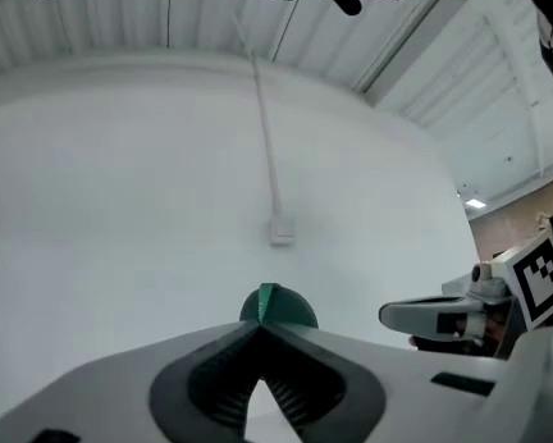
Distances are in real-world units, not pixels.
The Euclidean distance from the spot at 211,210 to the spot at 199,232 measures 85 mm.
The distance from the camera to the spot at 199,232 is 564 mm.
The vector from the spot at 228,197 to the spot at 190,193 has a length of 130 mm.
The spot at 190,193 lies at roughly 596 mm from the camera.
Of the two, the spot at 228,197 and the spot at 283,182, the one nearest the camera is the spot at 228,197.
